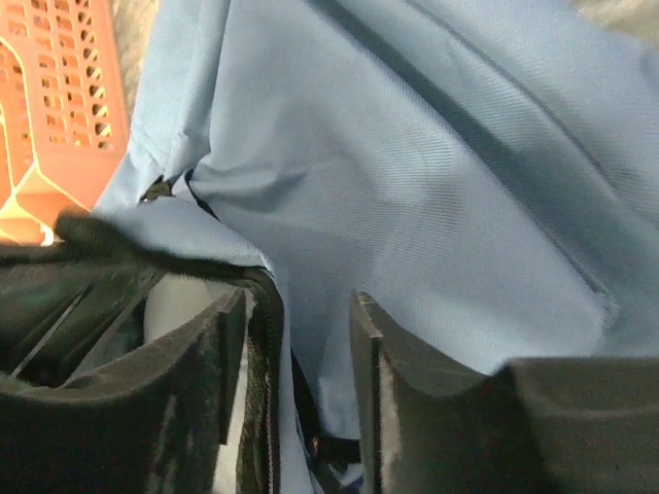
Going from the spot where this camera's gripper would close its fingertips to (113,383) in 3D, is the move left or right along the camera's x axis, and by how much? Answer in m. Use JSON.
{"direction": "left", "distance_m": 0.024}

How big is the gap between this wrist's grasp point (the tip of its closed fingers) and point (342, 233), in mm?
62

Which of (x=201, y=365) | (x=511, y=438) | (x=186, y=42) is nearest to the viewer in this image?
(x=511, y=438)

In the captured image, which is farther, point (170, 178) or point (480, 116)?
point (170, 178)

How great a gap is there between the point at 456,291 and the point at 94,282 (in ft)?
0.511

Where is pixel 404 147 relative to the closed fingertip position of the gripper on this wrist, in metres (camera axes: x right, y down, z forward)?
(0.039, -0.056, 0.022)

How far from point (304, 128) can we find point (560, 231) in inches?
4.76

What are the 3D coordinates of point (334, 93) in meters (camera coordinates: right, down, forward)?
(0.002, -0.067, 0.194)

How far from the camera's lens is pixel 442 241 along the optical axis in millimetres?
164

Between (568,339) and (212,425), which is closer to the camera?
(212,425)

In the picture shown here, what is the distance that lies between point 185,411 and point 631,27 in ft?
0.661

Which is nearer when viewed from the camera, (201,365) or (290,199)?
(201,365)

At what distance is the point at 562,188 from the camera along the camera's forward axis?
5.83 inches

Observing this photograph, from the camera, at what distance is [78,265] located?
0.193 m

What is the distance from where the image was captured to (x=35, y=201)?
0.429 m

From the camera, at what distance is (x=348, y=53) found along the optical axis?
0.184 m

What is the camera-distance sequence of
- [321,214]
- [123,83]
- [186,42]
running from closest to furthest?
[321,214]
[186,42]
[123,83]

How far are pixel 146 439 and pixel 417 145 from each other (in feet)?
0.439

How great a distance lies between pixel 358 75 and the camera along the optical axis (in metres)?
0.183

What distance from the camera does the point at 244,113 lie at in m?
0.242

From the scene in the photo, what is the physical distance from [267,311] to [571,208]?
0.106 m

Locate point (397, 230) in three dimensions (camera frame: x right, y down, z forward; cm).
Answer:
(2.7, -0.7, 17.9)

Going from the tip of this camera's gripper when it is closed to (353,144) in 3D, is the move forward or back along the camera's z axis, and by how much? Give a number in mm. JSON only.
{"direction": "forward", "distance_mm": 42}

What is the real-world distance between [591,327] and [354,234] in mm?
96

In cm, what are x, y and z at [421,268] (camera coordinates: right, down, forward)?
(3.5, 0.8, 17.1)

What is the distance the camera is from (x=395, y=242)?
0.180 meters

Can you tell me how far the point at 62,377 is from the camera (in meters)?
0.205
